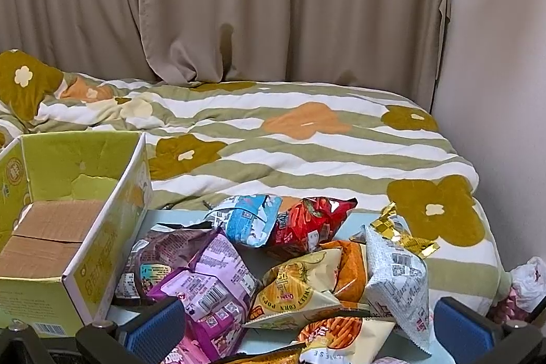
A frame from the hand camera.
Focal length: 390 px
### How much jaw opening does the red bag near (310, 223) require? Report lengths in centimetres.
about 6.1 cm

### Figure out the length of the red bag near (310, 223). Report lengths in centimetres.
about 12.4 cm

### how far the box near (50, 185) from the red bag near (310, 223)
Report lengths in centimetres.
about 45.2 cm

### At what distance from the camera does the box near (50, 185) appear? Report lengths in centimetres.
about 55.7 cm

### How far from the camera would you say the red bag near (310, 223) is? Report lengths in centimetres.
about 49.4 cm

